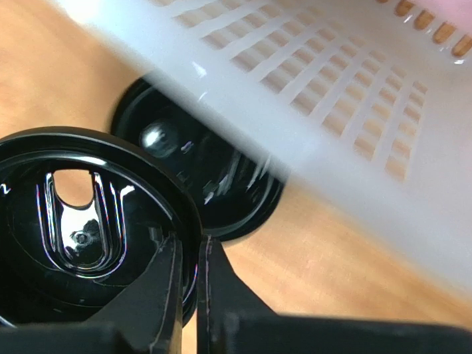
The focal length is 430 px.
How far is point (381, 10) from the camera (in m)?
0.18
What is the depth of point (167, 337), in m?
0.07
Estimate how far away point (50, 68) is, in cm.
25.9
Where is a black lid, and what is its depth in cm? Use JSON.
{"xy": [234, 189], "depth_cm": 21.3}
